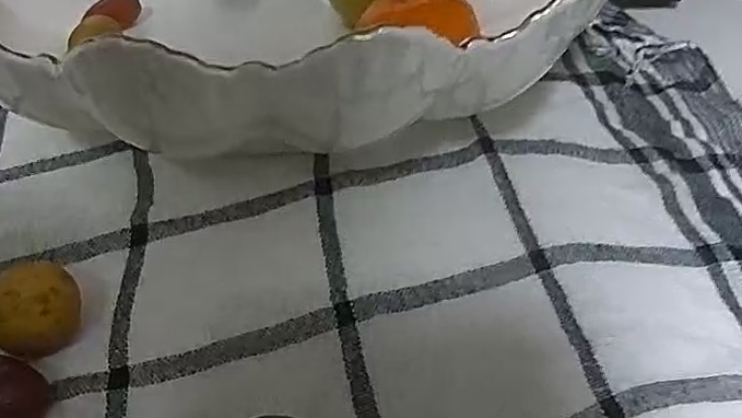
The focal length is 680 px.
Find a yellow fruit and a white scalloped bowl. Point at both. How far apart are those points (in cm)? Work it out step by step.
Yellow fruit: at (27, 305), depth ≈ 16.5 cm
White scalloped bowl: at (216, 73), depth ≈ 15.6 cm
Offset across the image ≈ 7.6 cm
Depth offset = 16.5 − 15.6 = 0.9 cm
Straight-line distance = √(offset across the image² + depth offset²) = √(7.6² + 0.9²) = 7.7 cm
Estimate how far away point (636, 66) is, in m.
0.266
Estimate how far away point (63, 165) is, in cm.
23.4
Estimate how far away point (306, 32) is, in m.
0.279
